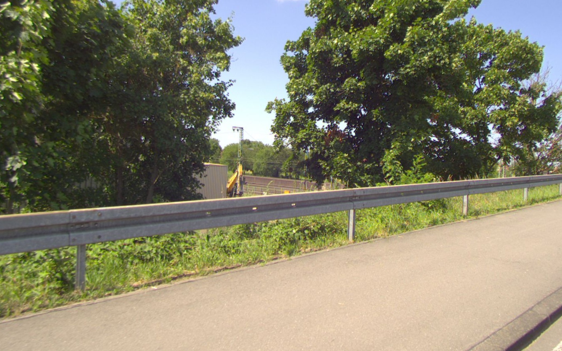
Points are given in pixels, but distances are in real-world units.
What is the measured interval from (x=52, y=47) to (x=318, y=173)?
12704 millimetres

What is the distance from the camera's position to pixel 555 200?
12.1 metres

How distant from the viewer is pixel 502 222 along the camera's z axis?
26.9 ft

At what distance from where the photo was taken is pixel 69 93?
234 inches

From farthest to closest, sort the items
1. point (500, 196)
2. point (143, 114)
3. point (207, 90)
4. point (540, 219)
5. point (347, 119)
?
point (347, 119) > point (500, 196) > point (540, 219) > point (207, 90) > point (143, 114)

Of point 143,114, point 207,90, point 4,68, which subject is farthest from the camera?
point 207,90

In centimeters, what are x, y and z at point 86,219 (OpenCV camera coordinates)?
(-381, 82, 809)

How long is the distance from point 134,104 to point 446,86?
39.5 ft

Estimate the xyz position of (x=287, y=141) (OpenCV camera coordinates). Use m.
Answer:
(0.27, -1.33, 16.60)

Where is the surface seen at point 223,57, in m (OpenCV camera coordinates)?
(-1.16, -2.28, 8.20)

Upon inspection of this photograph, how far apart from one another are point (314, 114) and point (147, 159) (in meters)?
8.62

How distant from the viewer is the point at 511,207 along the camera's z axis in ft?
33.4

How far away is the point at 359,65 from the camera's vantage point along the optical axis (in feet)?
50.9

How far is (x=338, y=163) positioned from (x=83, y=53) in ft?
36.3

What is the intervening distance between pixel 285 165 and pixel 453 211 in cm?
974

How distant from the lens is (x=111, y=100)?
7283mm

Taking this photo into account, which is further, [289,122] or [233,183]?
[233,183]

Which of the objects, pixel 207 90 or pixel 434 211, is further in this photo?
pixel 434 211

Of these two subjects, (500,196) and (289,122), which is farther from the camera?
(289,122)

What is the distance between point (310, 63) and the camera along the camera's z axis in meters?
15.0

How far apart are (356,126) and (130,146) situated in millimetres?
9972

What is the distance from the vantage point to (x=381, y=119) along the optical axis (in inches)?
617

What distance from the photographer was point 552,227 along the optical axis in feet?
26.0
